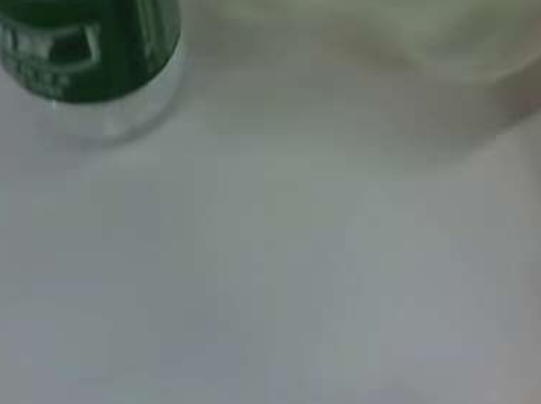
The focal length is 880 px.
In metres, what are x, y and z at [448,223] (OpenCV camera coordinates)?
(0.057, 0.007, 0.285)

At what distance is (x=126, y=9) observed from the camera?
241mm

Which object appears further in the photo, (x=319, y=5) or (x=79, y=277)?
(x=319, y=5)

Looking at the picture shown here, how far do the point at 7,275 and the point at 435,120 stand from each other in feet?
0.491

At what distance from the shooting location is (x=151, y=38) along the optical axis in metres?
0.259

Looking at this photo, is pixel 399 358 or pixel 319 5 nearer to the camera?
pixel 399 358

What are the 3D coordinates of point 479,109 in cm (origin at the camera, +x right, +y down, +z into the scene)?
(7.0, -3.1, 30.3)

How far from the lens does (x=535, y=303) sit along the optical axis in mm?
274

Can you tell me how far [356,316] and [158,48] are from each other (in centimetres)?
10.1

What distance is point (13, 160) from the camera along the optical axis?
0.291 meters

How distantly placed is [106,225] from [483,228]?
0.396ft

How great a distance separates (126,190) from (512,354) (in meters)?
0.131

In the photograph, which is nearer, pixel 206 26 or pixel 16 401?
pixel 16 401

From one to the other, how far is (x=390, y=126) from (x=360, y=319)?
70mm

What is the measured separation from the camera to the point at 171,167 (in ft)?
0.956

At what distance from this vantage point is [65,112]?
27.7 centimetres

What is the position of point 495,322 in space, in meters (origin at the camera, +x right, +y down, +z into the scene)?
(0.068, 0.037, 0.271)

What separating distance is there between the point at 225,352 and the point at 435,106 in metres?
0.112

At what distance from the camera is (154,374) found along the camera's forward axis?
0.260 metres

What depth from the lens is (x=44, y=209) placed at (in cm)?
28.3

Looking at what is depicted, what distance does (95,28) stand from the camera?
24.1cm
